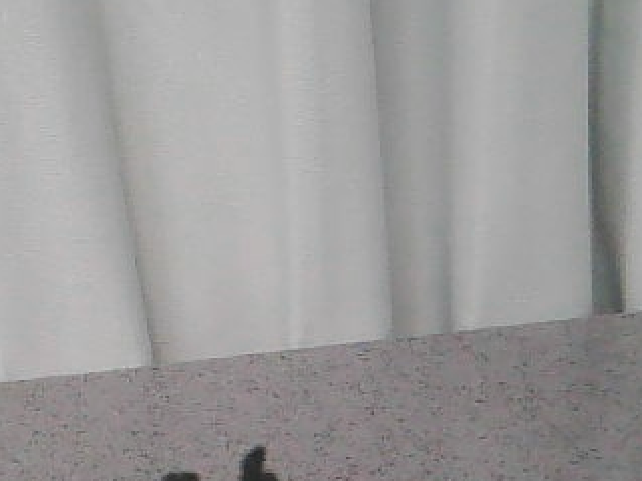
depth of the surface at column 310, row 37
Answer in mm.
~553 mm
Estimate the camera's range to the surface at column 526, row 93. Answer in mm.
~608 mm
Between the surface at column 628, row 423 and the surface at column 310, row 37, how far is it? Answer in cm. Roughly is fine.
~28 cm
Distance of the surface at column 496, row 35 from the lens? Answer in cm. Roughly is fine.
~58 cm
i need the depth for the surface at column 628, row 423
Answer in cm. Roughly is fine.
~57 cm
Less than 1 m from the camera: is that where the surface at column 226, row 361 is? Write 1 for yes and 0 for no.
1
